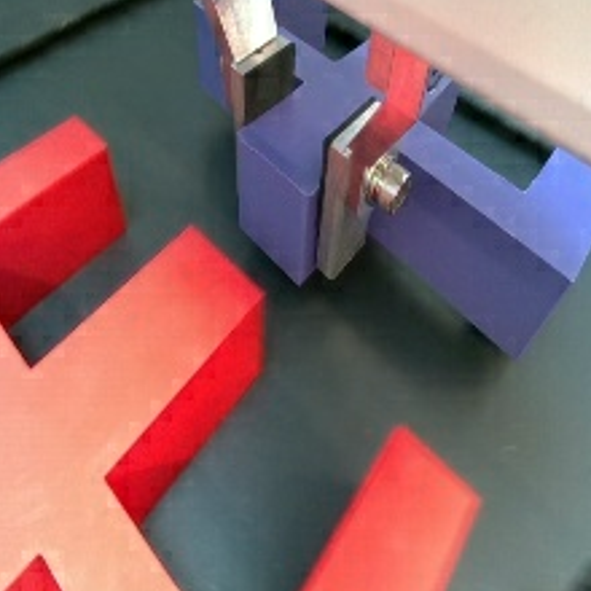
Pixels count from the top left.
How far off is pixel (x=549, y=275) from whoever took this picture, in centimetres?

12.5

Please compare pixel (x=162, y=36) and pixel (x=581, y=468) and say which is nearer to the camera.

pixel (x=581, y=468)

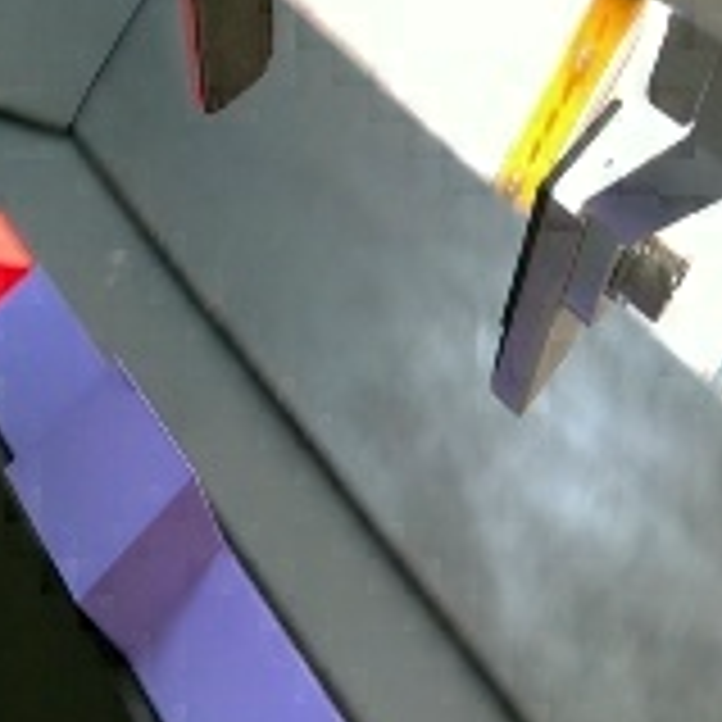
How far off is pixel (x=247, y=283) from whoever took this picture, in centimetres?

45.7

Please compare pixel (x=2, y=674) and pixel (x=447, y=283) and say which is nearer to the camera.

pixel (x=2, y=674)

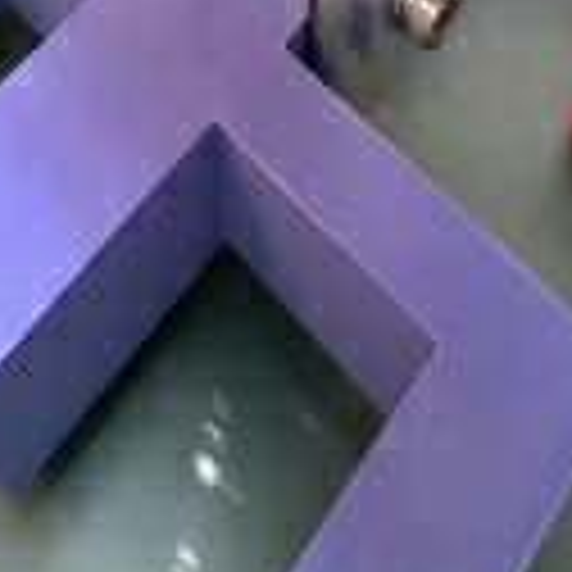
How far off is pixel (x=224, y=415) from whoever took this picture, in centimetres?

13.7

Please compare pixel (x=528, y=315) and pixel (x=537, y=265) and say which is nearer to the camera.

pixel (x=528, y=315)

